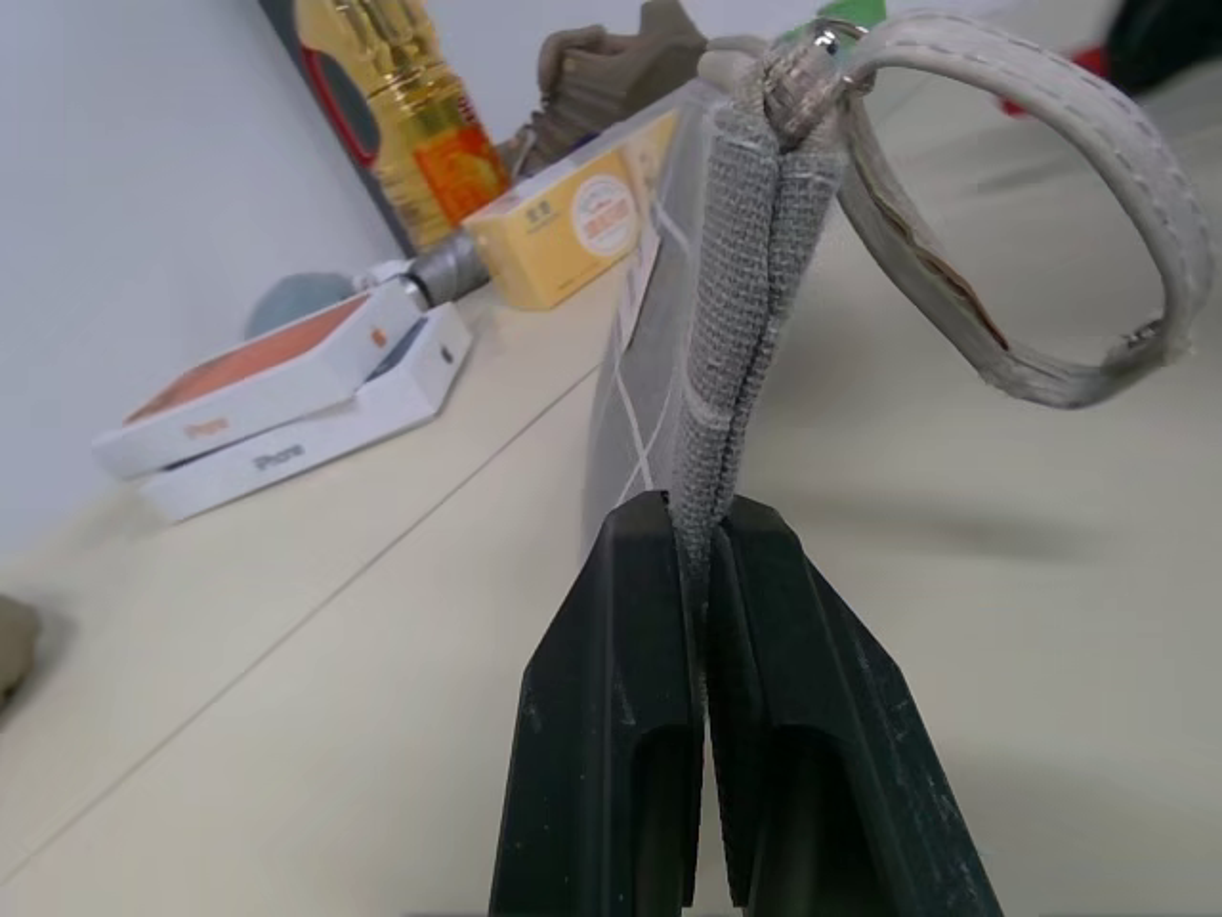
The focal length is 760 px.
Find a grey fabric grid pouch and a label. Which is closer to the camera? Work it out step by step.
Grey fabric grid pouch: pixel (766, 151), depth ≈ 6.8 cm
Label: pixel (604, 211), depth ≈ 44.2 cm
Compare the depths: 6.8 < 44.2
Answer: grey fabric grid pouch
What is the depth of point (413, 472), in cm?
33.2
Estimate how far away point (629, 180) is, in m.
0.448
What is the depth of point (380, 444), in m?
0.379
